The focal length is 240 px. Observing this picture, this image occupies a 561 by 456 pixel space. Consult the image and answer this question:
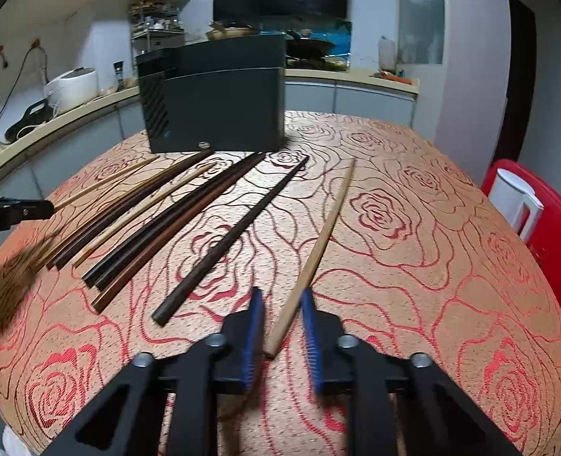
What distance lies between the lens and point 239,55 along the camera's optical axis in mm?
267

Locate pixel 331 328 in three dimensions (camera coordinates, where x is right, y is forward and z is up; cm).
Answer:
(2.0, 9.0, -4.1)

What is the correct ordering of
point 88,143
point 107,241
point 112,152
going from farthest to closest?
point 88,143, point 112,152, point 107,241

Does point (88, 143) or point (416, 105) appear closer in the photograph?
point (88, 143)

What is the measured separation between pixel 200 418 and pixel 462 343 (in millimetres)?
140

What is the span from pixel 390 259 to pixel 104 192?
0.31 metres

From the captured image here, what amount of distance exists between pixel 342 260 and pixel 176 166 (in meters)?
0.23

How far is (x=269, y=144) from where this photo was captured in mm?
306

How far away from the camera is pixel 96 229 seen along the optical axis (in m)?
0.17

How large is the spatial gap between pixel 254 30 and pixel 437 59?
3.253ft

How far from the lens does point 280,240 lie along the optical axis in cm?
17.2

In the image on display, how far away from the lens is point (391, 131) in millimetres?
448

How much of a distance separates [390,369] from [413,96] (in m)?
1.20

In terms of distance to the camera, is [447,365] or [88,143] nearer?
[447,365]

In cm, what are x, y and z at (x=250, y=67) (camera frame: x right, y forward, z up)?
(-4.1, 27.6, 22.0)

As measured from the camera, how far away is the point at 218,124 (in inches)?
11.65

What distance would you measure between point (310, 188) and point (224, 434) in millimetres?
210

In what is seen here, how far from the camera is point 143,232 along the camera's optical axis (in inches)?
6.73

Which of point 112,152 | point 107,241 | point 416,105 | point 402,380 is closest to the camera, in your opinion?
point 402,380

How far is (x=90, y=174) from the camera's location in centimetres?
29.3

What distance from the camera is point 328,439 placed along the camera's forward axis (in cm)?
7.1

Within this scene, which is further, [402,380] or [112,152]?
[112,152]

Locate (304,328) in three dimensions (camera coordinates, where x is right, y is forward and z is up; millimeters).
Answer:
(12, 111, -50)
